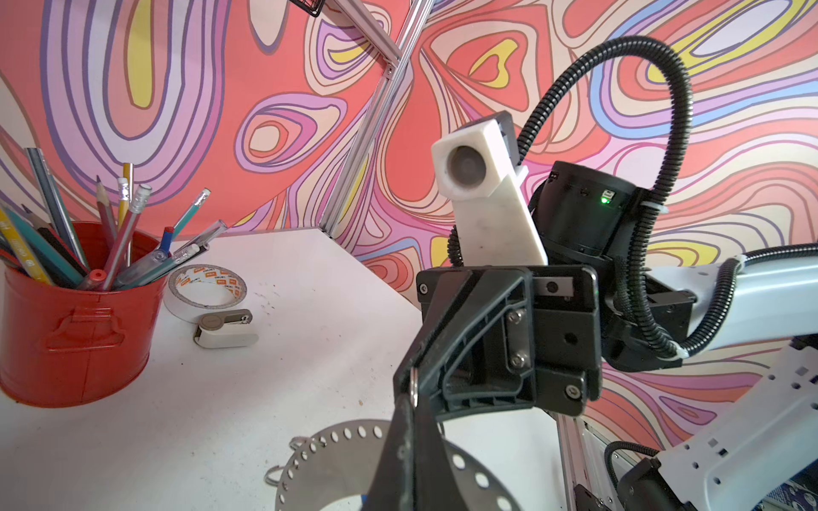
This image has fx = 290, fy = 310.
- State whether the small white-and-grey gadget near (x=226, y=329) appears to the left or right of the gripper in the photo.
- Left
- Moving 0.5 metres along the pointing direction, do the gripper's fingertips overshoot the beige tape roll near (x=205, y=290)?
- Yes
- Holding the beige tape roll near (x=205, y=290) in place, would the gripper need a rightward shift to come in line with it?
- No
